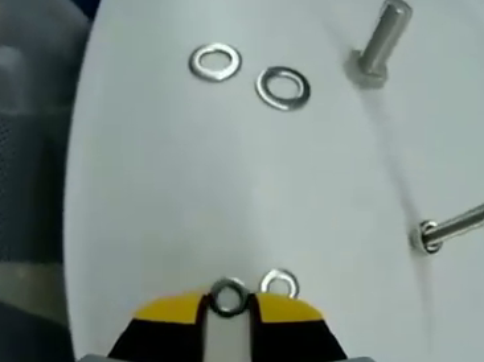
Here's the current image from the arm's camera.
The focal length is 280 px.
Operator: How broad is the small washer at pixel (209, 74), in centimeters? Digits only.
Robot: 3.5
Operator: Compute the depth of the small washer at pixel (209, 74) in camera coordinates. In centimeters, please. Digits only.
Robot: 17.8
